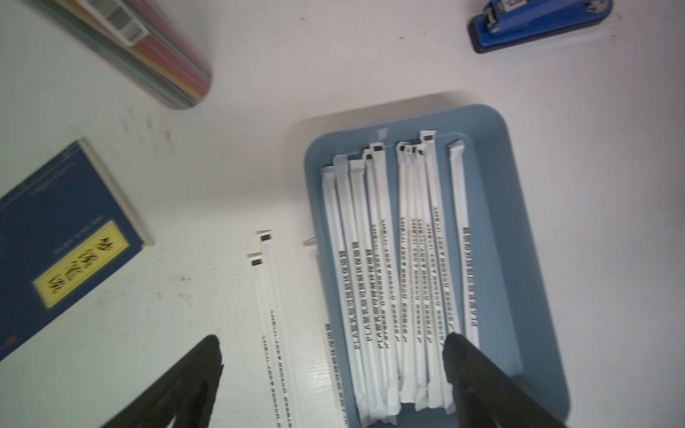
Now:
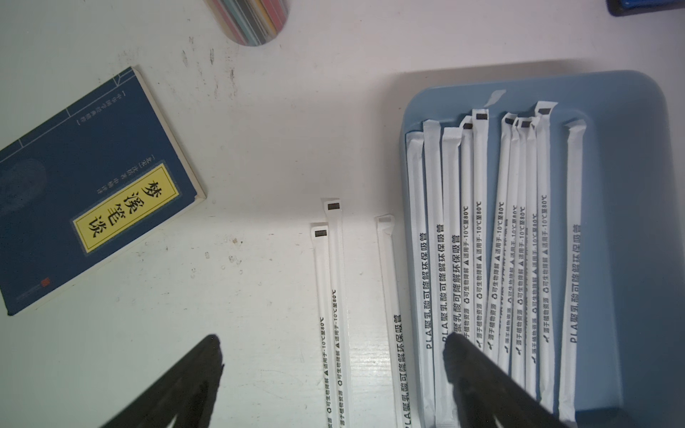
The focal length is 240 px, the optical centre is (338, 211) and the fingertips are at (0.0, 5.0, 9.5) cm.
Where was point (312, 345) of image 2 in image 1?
[258, 361]
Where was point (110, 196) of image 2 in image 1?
[66, 255]
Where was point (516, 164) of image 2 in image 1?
[411, 184]
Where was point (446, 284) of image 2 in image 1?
[365, 291]
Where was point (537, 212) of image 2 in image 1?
[431, 222]
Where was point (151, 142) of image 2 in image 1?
[99, 202]
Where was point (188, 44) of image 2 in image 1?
[127, 114]
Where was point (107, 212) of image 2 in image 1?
[65, 270]
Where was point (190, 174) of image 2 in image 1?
[137, 226]
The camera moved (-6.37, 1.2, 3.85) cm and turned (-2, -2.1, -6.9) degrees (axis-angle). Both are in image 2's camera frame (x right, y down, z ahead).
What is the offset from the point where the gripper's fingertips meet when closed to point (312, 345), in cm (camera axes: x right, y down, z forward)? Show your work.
Match in image 1: (258, 361)
Lens distortion: small
With the camera's turn undone = (258, 361) rotated by (2, 2.1, 6.9) degrees = (253, 338)
Parallax in x = 253 - 312 = -59 px
Pixels from centre = 253 - 338 = -85 px
Depth = (focal length · move right - pixels from centre · move ahead) / parallax = (240 · (-6.37) - (-85) · 3.85) / (-59) = (-1528.8 - (-327.25)) / (-59) = -1201.55 / (-59) = 20.4 cm
Right of the camera ≈ -2.2 cm
Down from the camera ≈ 10.8 cm
Offset = (right, down, depth) - fingertips = (-2.2, 10.8, 20.4) - (0.0, 5.0, 9.5) = (-2.2, 5.8, 10.9) cm
If I closed now, would that point be between the fingertips? no
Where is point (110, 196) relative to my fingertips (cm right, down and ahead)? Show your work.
Match in image 1: (66, 255)
Lens distortion: small
With the camera's turn undone = (66, 255) rotated by (2, 2.1, 6.9) degrees = (84, 214)
Parallax in x = 84 - 110 = -26 px
Pixels from centre = 84 - 338 = -254 px
Depth = (focal length · move right - pixels from centre · move ahead) / parallax = (240 · (-6.37) - (-254) · 3.85) / (-26) = (-1528.8 - (-977.9)) / (-26) = -550.9 / (-26) = 21.2 cm
Right of the camera = (x - centre x) · depth / focal length = (110 - 338) · 21.2 / 240 = -20.1 cm
Down from the camera = (y - centre y) · depth / focal length = (196 - 211) · 21.2 / 240 = -1.3 cm
Offset = (right, down, depth) - fingertips = (-20.1, -1.3, 21.2) - (0.0, 5.0, 9.5) = (-20.1, -6.3, 11.7) cm
If I closed now, would that point be between the fingertips? no
